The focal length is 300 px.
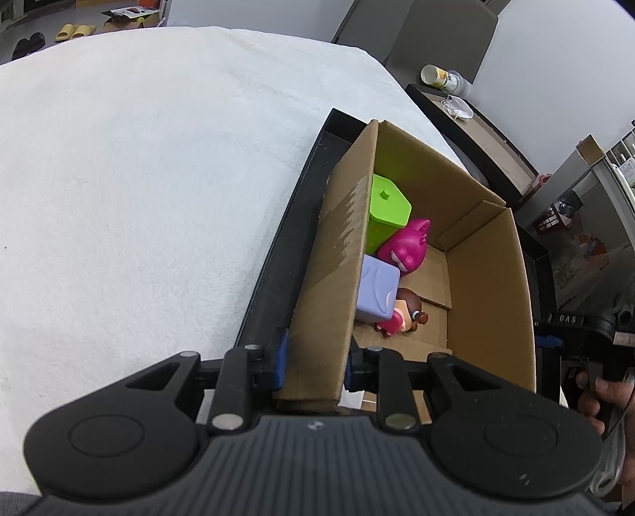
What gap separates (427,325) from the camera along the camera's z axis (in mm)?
243

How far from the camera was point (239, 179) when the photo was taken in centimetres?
24.5

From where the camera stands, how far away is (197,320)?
0.588 ft

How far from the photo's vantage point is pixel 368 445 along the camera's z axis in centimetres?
5.2

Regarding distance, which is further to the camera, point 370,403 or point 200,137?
point 200,137

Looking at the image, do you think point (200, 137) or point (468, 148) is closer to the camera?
point (200, 137)

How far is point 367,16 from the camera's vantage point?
1002 mm

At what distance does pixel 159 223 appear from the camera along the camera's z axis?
198mm

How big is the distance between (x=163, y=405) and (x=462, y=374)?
0.278 ft

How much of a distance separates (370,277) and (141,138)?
0.239 meters

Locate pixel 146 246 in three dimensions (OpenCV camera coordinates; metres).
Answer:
(-0.119, -0.013, 0.186)

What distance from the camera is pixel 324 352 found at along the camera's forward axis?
4.82 inches

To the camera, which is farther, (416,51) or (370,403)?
(416,51)

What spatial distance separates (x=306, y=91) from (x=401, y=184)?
22.9 centimetres

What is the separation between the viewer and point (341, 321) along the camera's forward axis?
12.2 centimetres

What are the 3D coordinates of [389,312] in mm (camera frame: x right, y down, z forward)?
(48, 30, 184)

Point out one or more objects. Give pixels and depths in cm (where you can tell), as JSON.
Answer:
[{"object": "white fluffy cover", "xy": [139, 178], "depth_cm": 20.7}, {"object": "black tray", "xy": [277, 254]}, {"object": "magenta toy", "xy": [406, 247], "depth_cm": 21.8}, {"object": "cardboard box", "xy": [488, 286], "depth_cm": 22.2}, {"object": "lilac block", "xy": [375, 293], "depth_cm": 18.3}, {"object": "green block", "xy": [387, 206], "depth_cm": 21.1}]

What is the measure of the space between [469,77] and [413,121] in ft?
1.930
